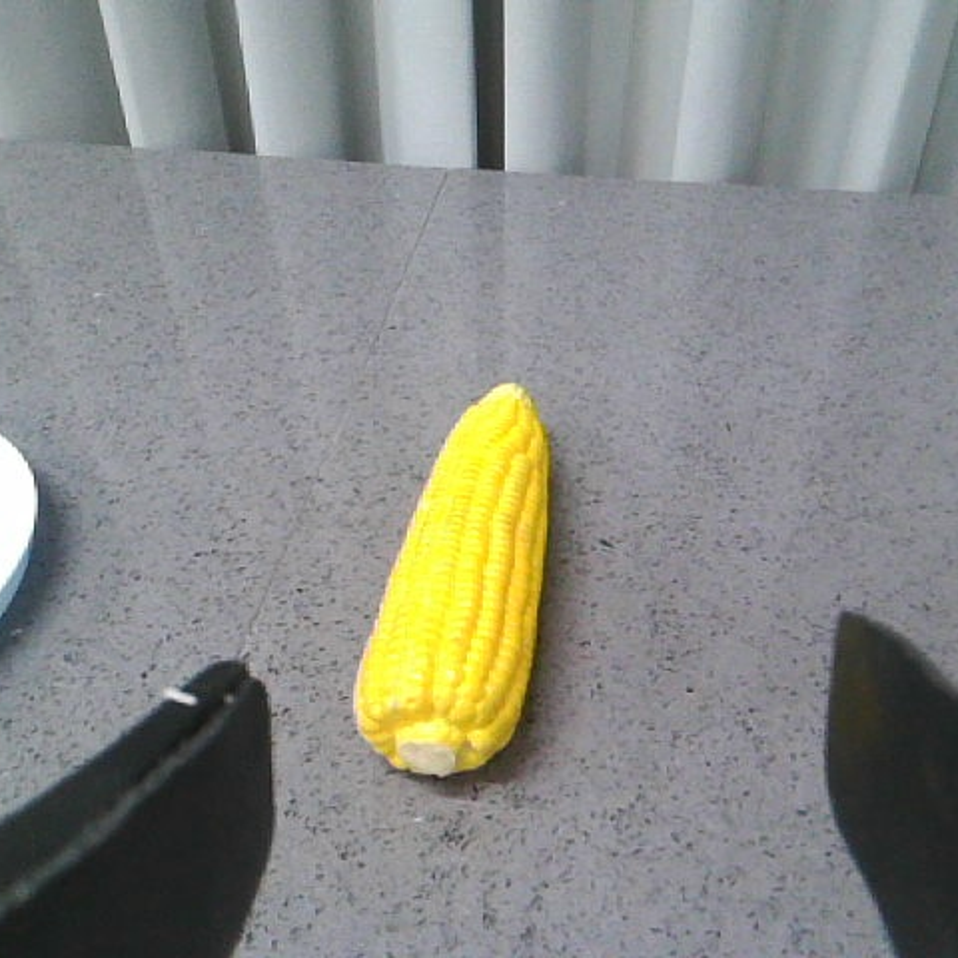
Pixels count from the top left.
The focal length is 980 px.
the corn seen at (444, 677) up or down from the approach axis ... down
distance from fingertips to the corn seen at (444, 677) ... 17 cm
